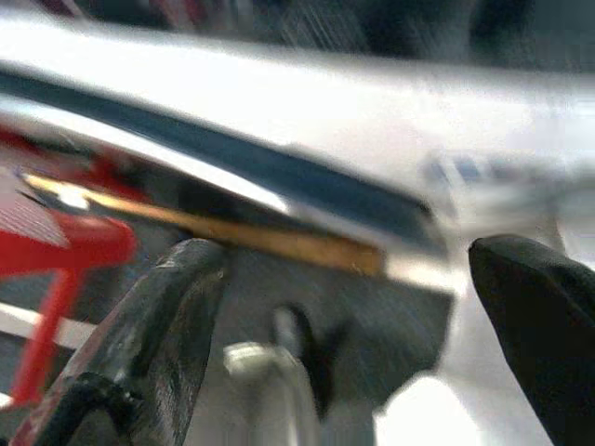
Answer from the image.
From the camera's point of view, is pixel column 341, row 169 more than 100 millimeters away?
yes

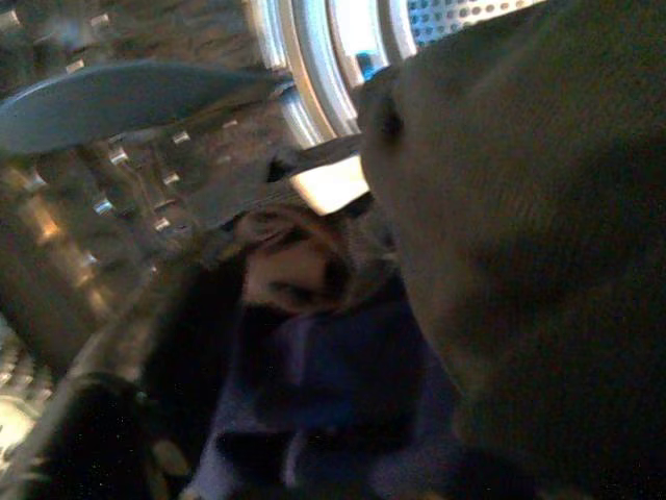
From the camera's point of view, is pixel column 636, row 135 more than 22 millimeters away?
yes

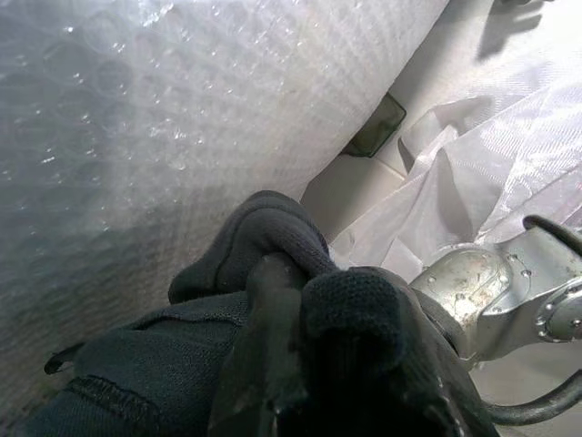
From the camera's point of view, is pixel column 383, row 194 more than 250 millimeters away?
yes

